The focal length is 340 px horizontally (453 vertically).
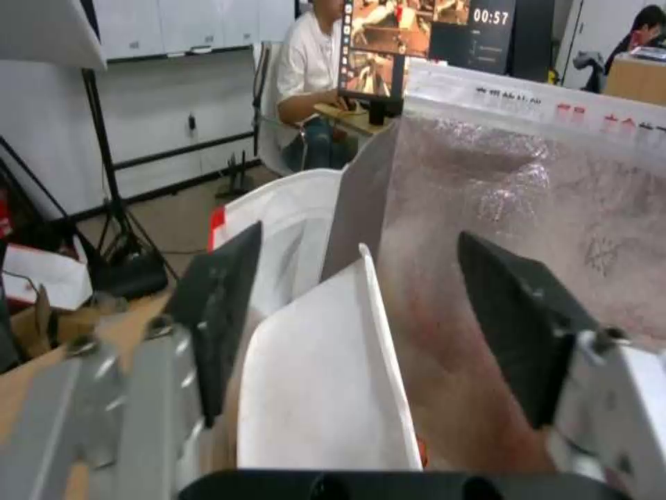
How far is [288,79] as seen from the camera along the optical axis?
1845mm

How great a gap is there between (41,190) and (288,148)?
178.7 centimetres

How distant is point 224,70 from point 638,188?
3.145 meters

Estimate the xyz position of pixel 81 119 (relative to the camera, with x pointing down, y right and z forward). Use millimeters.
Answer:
(-696, -1759, 2346)

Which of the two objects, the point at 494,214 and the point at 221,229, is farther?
the point at 494,214

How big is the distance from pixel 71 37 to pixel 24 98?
136.4 cm

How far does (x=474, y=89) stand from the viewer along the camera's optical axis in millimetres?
299

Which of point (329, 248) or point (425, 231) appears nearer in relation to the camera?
point (329, 248)

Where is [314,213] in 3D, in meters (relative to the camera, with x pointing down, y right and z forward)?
(-0.021, -0.013, 0.250)

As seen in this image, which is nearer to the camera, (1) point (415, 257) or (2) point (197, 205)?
(1) point (415, 257)

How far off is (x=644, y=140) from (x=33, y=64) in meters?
2.912

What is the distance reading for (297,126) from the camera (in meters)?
1.857

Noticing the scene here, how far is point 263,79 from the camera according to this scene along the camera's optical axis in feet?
6.545

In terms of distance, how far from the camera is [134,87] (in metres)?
2.498

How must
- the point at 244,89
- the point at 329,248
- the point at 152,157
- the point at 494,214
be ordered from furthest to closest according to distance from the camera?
the point at 244,89 → the point at 152,157 → the point at 494,214 → the point at 329,248

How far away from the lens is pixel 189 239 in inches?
97.47

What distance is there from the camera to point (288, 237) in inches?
9.66

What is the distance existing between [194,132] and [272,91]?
128.5 cm

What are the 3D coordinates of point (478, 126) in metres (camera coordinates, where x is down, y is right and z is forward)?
(-0.085, 0.133, 0.305)

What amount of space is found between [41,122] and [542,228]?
2912 mm

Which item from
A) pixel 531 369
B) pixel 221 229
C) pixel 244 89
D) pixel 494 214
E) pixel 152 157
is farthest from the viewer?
pixel 244 89

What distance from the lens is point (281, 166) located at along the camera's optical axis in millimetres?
2072

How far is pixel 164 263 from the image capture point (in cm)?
197.9
